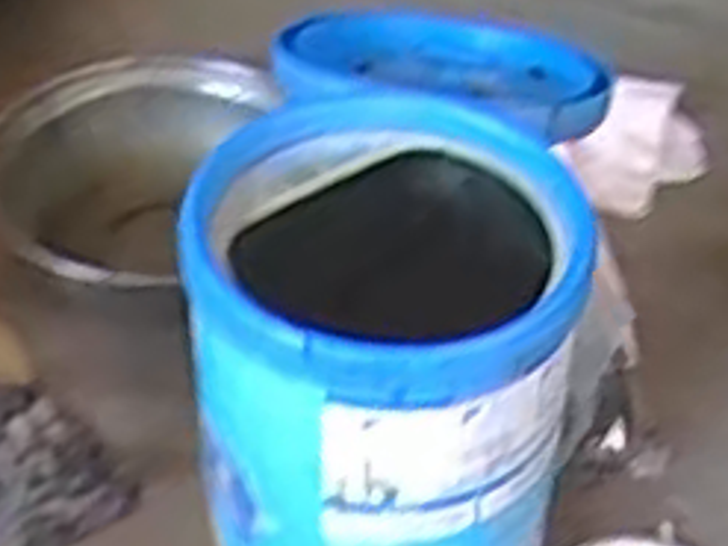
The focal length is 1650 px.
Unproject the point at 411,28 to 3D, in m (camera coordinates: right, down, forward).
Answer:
(0.019, -0.098, 0.670)

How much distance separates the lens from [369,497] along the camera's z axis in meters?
0.528

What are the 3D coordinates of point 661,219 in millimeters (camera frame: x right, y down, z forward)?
(142, -26, 785)

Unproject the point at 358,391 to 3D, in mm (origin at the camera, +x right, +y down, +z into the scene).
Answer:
(-2, 35, 494)

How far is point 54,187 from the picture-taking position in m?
0.777

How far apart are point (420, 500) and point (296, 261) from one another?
0.139 meters

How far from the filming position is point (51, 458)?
0.634 meters

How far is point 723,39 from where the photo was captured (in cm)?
89.4

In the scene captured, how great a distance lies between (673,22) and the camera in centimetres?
89.3

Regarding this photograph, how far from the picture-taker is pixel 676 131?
836mm

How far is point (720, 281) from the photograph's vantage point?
755 millimetres

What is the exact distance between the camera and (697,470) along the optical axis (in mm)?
671

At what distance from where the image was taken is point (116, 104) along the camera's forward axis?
780 millimetres
